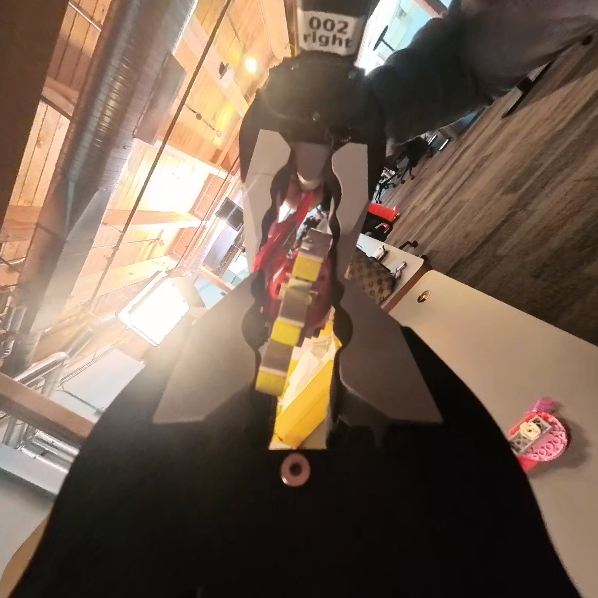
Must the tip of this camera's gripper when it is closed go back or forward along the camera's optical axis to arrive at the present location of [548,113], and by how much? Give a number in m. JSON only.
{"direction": "forward", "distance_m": 1.728}

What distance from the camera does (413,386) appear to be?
0.072 m

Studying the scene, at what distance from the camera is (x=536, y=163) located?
163.4 cm

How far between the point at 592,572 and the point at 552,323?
110.4cm

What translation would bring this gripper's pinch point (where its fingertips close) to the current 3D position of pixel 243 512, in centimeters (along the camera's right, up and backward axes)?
(-1.0, -5.3, 10.8)

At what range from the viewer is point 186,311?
3.622 feet

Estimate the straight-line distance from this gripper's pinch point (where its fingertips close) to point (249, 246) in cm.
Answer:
3.9

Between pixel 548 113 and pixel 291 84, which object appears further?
pixel 548 113

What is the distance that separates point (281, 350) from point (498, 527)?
0.069 meters

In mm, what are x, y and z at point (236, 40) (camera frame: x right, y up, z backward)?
(-891, 3676, -3561)

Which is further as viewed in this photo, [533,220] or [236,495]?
[533,220]

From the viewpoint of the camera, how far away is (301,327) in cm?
9.8

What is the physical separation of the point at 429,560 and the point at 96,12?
11.956 ft

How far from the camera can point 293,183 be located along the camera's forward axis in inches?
8.30

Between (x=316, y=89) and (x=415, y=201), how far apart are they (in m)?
3.628

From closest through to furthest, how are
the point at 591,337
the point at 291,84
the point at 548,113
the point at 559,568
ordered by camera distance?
the point at 559,568
the point at 291,84
the point at 591,337
the point at 548,113

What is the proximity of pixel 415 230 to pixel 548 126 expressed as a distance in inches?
45.19

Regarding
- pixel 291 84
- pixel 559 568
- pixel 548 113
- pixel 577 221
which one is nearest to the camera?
pixel 559 568

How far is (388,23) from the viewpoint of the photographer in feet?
14.393

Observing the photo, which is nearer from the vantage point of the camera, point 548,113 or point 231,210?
point 548,113

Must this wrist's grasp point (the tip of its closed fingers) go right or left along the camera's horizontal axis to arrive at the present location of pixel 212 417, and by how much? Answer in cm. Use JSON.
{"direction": "left", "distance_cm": 2.2}

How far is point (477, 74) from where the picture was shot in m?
0.292

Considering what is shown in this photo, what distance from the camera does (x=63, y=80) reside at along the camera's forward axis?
221.7cm

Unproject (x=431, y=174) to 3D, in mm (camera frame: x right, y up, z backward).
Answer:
(1787, 1678, -3376)

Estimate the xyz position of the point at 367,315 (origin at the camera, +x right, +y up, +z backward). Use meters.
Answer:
(0.027, -0.007, -0.099)

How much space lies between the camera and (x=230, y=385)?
0.071 m

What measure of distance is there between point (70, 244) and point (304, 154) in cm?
295.1
